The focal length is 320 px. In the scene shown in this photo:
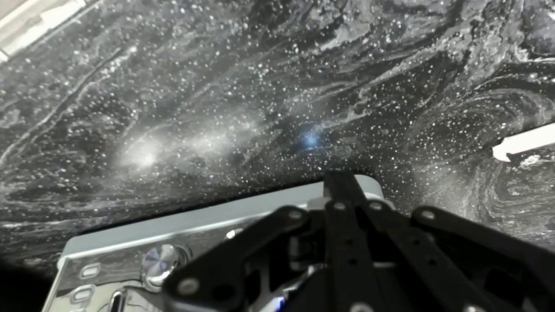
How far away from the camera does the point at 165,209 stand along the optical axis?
0.269 metres

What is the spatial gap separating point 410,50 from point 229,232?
17.1cm

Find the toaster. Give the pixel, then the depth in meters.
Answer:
(160,235), 0.247 meters

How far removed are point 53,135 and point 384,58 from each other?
21.7 cm

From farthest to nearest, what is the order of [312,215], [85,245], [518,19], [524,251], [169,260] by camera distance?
[85,245]
[169,260]
[518,19]
[312,215]
[524,251]

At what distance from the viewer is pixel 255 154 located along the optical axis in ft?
0.772

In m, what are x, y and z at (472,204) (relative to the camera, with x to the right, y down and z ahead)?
(0.183, 0.046, 0.302)

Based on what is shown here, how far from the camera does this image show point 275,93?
0.659 feet

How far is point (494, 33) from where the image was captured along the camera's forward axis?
0.185 meters

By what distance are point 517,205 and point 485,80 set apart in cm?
17.0

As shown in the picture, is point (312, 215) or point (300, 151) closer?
point (312, 215)

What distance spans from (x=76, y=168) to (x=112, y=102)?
0.070 meters

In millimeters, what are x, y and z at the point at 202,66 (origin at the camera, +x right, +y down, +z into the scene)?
(-45, -52, 184)

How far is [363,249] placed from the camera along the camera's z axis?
0.094m

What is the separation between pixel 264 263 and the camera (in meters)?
0.103

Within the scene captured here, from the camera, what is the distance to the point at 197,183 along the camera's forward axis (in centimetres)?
25.1

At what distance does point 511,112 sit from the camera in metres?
0.228

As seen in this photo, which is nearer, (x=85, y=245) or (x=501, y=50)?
(x=501, y=50)
